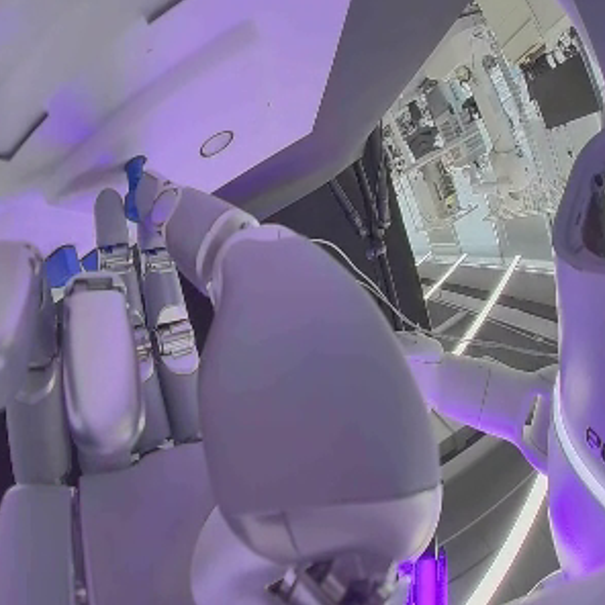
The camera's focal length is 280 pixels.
**Question:** The spot at pixel (229,95) vs the spot at pixel (133,125): is the first one farther from the camera?
A. No B. Yes
**Answer:** B.

**Question:** The spot at pixel (373,146) vs the spot at pixel (158,152): is the first one farther from the camera?
A. No B. Yes
**Answer:** B.

**Question:** The spot at pixel (101,178) vs the spot at pixel (80,113): is the first one farther from the camera?
A. No B. Yes
**Answer:** B.

**Question:** camera to the spot at pixel (95,17) distance pls
A. 3.2 cm B. 4.9 cm C. 1.3 cm D. 2.0 cm
**Answer:** A.

**Question:** The spot at pixel (158,152) and the spot at pixel (133,125): distance?
A. 5.2 cm B. 3.0 cm
**Answer:** B.

**Question:** Say how far the spot at pixel (101,178) is from the spot at pixel (80,113).
A. 2.2 cm B. 7.0 cm C. 4.7 cm D. 3.2 cm
**Answer:** C.

**Question:** How far are the spot at pixel (229,95) and the spot at pixel (95,17) from each other?
A. 6.0 cm B. 9.2 cm
**Answer:** B.

